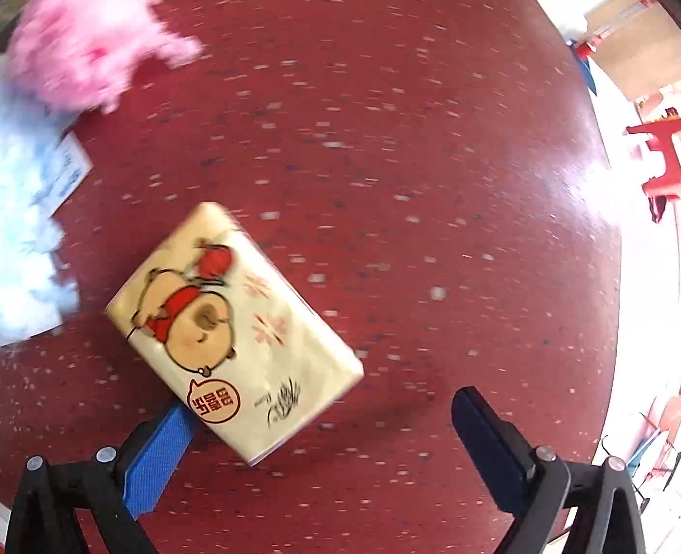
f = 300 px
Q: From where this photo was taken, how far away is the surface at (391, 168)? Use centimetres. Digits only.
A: 11.3
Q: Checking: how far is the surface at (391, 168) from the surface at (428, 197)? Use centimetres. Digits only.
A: 1.9
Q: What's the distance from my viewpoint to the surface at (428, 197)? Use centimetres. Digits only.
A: 11.4
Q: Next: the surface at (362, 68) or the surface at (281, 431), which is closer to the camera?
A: surface at (281, 431)
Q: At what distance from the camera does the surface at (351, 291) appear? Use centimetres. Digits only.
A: 11.0
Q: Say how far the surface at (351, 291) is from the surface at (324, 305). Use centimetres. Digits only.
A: 1.1
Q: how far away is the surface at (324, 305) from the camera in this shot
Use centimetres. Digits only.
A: 10.9
